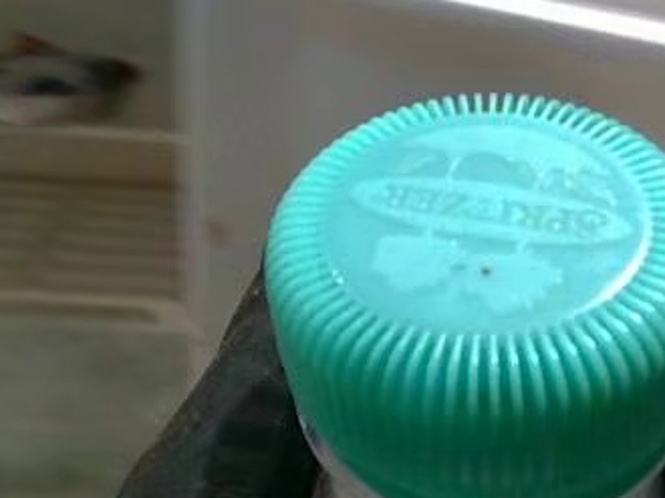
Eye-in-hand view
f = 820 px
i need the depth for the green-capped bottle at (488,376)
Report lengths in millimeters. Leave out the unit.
55

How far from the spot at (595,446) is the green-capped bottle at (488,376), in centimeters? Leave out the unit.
1.0

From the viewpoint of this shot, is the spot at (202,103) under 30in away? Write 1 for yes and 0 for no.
1

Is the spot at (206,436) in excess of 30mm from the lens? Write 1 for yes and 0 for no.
1

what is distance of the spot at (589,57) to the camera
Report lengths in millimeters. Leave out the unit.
296

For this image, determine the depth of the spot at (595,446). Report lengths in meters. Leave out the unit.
0.057

